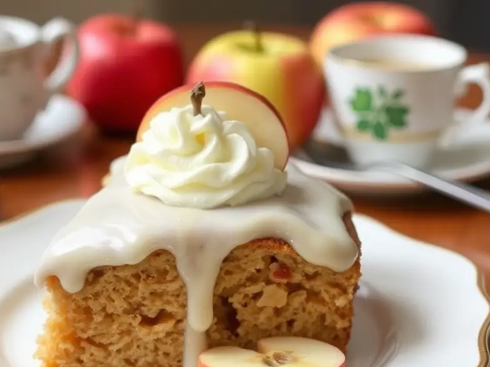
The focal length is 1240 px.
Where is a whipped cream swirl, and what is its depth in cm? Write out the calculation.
Pixel: (200, 161)
Opposite edges: (130, 151), (286, 175)
Apparent size = √((286 - 130)² + (175 - 151)²) = 158 px
Physical size ≈ 6.3 cm
Depth = focal length × physical size / apparent size = 1240 × 6.3 / 158 = 49.4 cm
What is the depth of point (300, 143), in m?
0.720
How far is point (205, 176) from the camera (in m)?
0.487
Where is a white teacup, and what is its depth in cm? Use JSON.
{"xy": [402, 95], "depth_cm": 64.8}
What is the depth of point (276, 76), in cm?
70.4
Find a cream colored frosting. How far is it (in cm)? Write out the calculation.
Pixel: (196, 240)
Opposite edges: (45, 252), (345, 227)
Apparent size = √((345 - 45)² + (252 - 227)²) = 301 px
Physical size ≈ 11.7 cm
Depth = focal length × physical size / apparent size = 1240 × 11.7 / 301 = 48.2 cm
